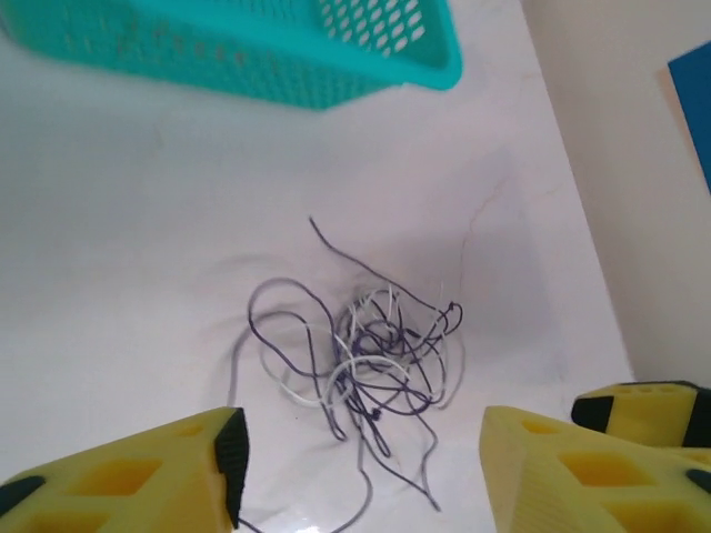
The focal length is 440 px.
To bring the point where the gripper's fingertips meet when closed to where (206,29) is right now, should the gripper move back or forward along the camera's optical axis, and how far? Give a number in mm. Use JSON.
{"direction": "forward", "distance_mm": 76}

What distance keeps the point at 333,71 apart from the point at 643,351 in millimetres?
612

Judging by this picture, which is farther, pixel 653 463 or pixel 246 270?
pixel 246 270

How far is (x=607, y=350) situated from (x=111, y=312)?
0.558m

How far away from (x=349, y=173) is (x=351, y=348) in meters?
0.133

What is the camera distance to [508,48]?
57.4 cm

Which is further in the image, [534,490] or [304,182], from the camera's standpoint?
[304,182]

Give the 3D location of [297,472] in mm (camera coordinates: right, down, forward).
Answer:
(-35, 122, 256)

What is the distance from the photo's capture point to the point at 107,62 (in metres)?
0.224

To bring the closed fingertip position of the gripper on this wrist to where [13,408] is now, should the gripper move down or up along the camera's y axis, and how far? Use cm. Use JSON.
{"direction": "down", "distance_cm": 2.6}

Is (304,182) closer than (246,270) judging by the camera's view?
No

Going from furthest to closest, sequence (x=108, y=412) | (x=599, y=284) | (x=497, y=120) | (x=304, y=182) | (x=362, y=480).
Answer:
(x=599, y=284)
(x=497, y=120)
(x=304, y=182)
(x=362, y=480)
(x=108, y=412)

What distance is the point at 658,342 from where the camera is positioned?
60.5cm

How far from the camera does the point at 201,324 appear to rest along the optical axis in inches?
9.50

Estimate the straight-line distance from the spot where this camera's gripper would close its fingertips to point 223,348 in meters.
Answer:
0.171

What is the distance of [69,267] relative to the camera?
0.208 meters

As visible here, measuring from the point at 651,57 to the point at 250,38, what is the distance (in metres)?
0.637

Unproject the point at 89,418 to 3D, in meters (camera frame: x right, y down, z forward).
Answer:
(-0.123, 0.070, 0.199)

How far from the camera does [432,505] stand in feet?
1.030

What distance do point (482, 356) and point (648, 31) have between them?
534mm

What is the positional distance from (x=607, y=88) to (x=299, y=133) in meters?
0.543

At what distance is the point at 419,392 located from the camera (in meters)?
0.331

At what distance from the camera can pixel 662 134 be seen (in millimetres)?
586

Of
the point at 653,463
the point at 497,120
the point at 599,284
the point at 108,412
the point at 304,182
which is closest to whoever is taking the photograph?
the point at 653,463

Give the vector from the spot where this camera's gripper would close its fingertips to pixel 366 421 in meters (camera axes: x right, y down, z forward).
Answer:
(0.005, 0.070, 0.201)

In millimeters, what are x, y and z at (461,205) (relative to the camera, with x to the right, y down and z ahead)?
(102, -58, 423)

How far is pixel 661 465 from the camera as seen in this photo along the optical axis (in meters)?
0.065
